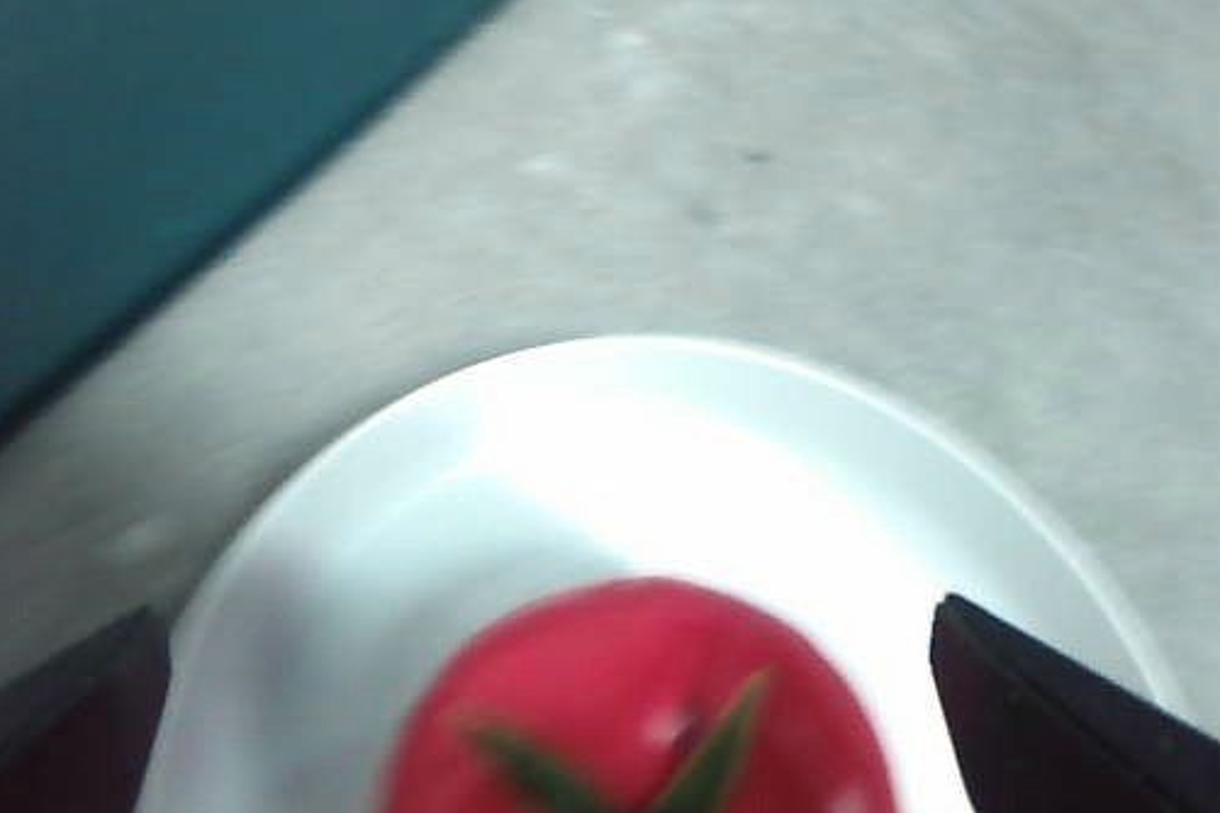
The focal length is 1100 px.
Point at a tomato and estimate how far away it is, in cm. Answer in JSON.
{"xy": [639, 780], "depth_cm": 15.0}
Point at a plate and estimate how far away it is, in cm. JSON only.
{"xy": [561, 466], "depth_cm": 23.0}
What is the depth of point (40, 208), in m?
0.243
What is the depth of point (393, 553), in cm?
21.7
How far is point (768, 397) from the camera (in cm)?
23.3
